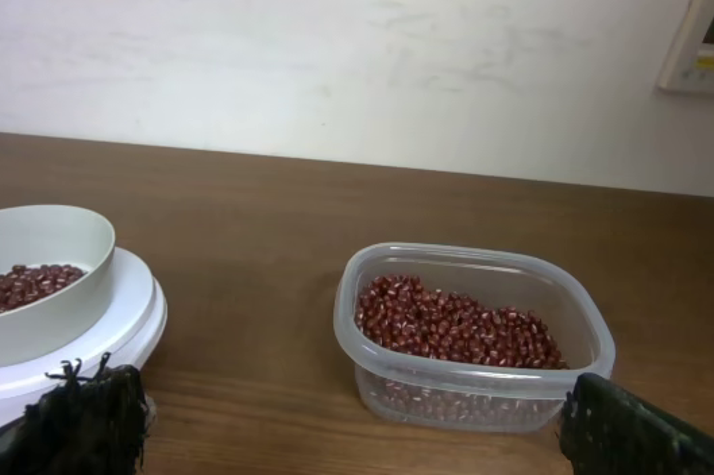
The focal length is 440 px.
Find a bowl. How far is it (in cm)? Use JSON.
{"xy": [437, 393], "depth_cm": 24.7}
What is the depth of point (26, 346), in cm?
23.8
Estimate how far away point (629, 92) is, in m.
0.556
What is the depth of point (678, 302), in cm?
40.8
